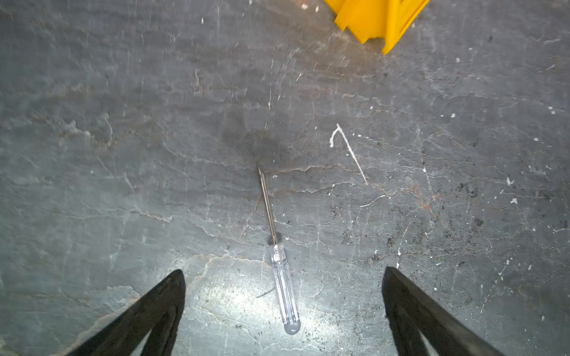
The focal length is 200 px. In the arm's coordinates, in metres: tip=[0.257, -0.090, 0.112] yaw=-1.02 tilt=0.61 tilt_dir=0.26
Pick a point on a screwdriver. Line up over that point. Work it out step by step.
Screwdriver: at (283, 284)
Where the gripper would land: (261, 240)
Gap right in the image ≈ 0.022 m
Gap up in the image ≈ -0.041 m
Image right, in the arm's axes = (cos(yaw), sin(yaw)) = (cos(-1.02), sin(-1.02)) = (0.523, -0.852)
Image up, in the arm's axes = (-sin(yaw), cos(yaw)) = (0.852, 0.523)
Move = gap right · image right + gap up · image up = 0.022 · (0.523, -0.852) + (-0.041) · (0.852, 0.523) = (-0.023, -0.040) m
Goal = tip + move = (0.257, -0.090) + (-0.023, -0.040) = (0.234, -0.130) m
Length of the move = √((-0.023)² + (-0.040)²) = 0.046 m
Lined up already (within 0.02 m)? 0.046 ≥ 0.02, so no
